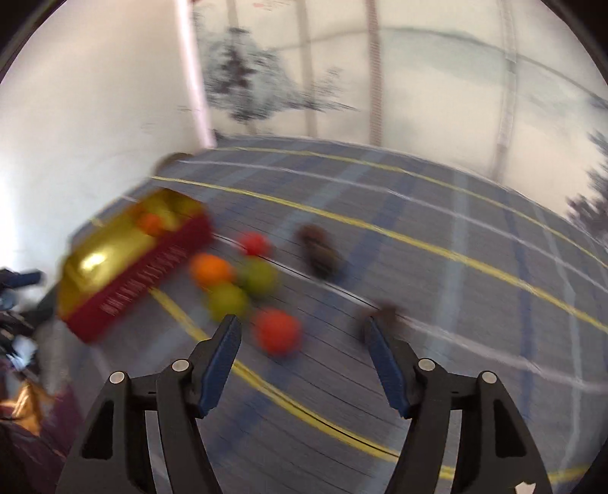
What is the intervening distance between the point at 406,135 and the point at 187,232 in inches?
33.00

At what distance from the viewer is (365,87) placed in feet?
2.363

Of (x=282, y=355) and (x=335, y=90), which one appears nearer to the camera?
(x=282, y=355)

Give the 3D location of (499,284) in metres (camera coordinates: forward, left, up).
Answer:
(0.198, -0.227, -0.030)

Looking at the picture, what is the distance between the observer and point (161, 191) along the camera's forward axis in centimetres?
34.6

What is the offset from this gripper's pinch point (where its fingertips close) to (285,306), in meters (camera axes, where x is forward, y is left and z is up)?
(0.080, 0.017, -0.007)

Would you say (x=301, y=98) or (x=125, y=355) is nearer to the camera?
(x=125, y=355)

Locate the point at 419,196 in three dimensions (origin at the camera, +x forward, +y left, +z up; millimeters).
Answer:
(343, -193, 103)

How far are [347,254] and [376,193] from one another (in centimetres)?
15.8

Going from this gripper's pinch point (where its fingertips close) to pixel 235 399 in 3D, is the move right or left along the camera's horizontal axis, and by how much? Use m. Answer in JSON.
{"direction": "left", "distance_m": 0.052}

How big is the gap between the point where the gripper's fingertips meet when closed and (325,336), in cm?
6.4

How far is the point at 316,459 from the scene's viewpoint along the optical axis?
112 millimetres

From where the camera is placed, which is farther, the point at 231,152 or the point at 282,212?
the point at 231,152

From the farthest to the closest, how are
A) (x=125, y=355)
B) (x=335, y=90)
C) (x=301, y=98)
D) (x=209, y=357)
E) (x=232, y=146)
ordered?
(x=301, y=98), (x=335, y=90), (x=232, y=146), (x=125, y=355), (x=209, y=357)

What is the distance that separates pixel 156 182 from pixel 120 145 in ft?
4.144

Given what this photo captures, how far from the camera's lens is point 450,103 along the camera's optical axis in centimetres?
55.1

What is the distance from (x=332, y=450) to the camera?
117 mm

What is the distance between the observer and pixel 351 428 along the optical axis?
0.418 feet

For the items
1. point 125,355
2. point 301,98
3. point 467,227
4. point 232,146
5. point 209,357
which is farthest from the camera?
point 301,98

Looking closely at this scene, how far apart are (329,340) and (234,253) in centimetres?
15.5

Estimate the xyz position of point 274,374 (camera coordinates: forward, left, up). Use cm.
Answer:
(16.3, 2.1, -8.8)

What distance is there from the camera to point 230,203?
364mm

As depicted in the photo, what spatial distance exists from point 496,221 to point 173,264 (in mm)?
480

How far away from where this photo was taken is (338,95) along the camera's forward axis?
87.1 cm

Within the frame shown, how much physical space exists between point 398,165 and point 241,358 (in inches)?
18.30

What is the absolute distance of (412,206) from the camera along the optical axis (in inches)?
12.60

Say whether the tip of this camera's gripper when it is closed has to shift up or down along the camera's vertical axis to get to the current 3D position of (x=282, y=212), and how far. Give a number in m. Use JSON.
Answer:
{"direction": "up", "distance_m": 0.102}
